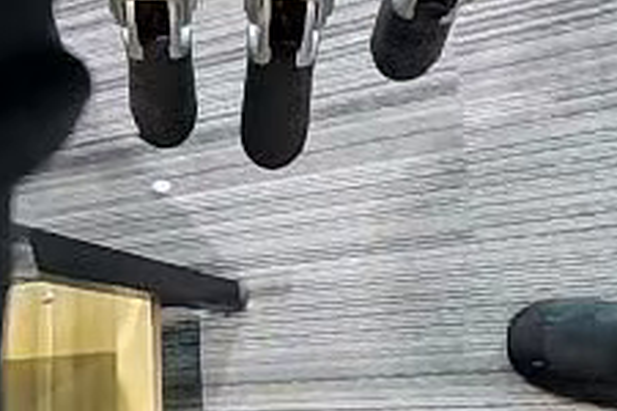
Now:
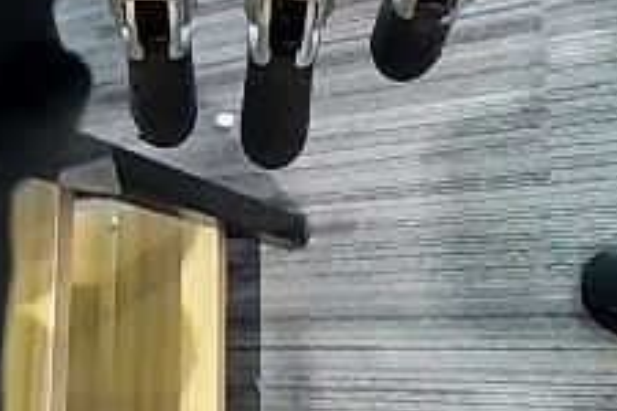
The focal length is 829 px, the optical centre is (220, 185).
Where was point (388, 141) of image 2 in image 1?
[319, 204]
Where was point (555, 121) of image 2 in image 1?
[475, 181]
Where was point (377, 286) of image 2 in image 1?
[314, 348]
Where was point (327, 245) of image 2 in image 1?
[265, 308]
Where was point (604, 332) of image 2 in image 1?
[532, 387]
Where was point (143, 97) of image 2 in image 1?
on the gripper
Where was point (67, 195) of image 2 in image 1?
out of view
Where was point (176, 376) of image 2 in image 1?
out of view
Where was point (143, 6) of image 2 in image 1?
on the gripper
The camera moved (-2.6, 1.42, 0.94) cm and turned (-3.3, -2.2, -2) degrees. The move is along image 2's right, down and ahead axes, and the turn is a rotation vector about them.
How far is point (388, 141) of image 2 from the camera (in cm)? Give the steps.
Match in image 1: (319, 204)
Lens distortion: small
Without the rotation = (319, 204) rotated by (3.3, 2.2, 2) degrees = (352, 160)
Shift in x = 352 - 388 = -36 px
Pixels from centre = 352 - 220 = 132 px
Depth = (focal length * move right - pixels from centre * move ahead) / shift = (829 * (-2.6) - 132 * 0.94) / (-36) = (-2155.4 - 124.08) / (-36) = -2279.48 / (-36) = 63.3 cm
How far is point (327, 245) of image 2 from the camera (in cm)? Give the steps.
Match in image 1: (265, 308)
Lens distortion: small
Without the rotation = (265, 308) rotated by (3.3, 2.2, 2) degrees = (293, 262)
Shift in x = 293 - 327 = -34 px
Pixels from centre = 293 - 220 = 73 px
Depth = (focal length * move right - pixels from centre * move ahead) / shift = (829 * (-2.6) - 73 * 0.94) / (-34) = (-2155.4 - 68.62) / (-34) = -2224.02 / (-34) = 65.4 cm
